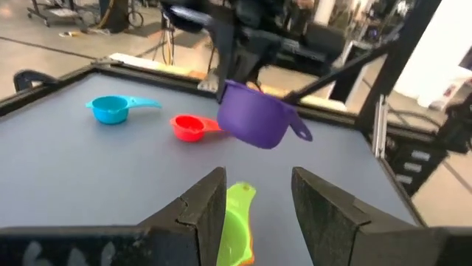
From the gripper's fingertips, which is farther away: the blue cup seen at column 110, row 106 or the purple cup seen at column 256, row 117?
the blue cup
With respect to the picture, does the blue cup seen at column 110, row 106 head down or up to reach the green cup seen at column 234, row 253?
down
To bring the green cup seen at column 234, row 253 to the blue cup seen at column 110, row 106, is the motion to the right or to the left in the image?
left
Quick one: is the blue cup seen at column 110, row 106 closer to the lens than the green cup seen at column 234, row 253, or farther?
farther
